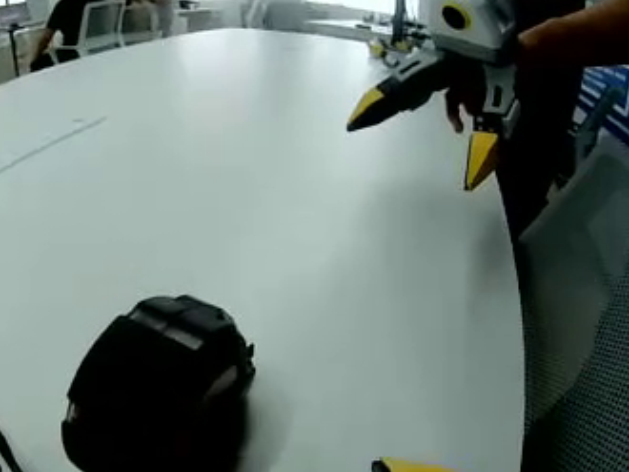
the depth at the surface at x=302, y=52? Reply in plain English.
Answer: I'd say 107.0 cm.
Looking at this photo, would you say the surface at x=462, y=303 is nearer to the camera than the surface at x=311, y=42? Write 1 for yes and 0 for no.
Answer: 1
I want to know how far the surface at x=185, y=275 is from the camera. Reply in plain English.
Answer: I'd say 27.6 cm.
Is the surface at x=494, y=212 farther from the camera than the surface at x=511, y=442, or is it the other way around? Reply in plain English.
Answer: The surface at x=494, y=212 lies farther out.
